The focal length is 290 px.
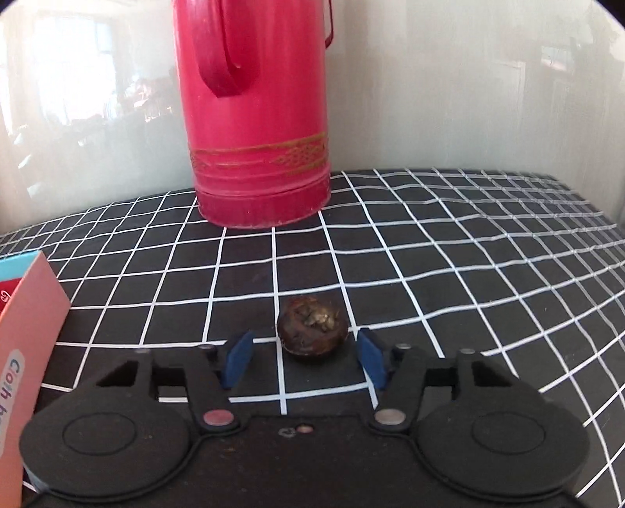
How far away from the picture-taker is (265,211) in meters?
0.26

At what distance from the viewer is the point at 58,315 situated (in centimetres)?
16.4

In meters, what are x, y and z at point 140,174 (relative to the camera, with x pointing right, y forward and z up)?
(-0.233, 0.350, 0.129)

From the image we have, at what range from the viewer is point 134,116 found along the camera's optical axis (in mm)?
304

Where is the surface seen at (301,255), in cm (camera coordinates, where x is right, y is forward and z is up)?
(-0.3, 22.7, 0.8)

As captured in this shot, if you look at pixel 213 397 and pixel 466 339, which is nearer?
pixel 213 397

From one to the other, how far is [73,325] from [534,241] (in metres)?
0.43

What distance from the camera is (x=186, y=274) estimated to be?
0.22m

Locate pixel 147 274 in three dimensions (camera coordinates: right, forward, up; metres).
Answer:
(-0.130, 0.216, -0.008)

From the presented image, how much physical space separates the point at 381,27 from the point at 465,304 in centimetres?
34.7

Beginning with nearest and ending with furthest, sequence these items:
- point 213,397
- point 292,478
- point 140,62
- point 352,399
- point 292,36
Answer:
point 292,478 < point 213,397 < point 352,399 < point 292,36 < point 140,62

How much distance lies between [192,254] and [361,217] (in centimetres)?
15.9

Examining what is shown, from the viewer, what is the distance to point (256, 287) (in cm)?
20.1

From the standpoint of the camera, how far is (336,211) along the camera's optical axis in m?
0.28

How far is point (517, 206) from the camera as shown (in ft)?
0.98

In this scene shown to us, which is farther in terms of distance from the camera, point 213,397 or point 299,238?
point 299,238

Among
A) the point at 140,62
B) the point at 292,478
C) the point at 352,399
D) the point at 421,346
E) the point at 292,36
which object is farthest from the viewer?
the point at 140,62

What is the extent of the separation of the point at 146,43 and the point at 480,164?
534 mm

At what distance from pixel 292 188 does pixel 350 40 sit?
228 millimetres

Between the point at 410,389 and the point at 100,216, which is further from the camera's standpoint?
the point at 100,216

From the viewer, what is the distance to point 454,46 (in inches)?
11.25

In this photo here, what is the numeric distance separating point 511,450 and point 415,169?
39.8cm

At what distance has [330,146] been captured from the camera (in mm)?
369
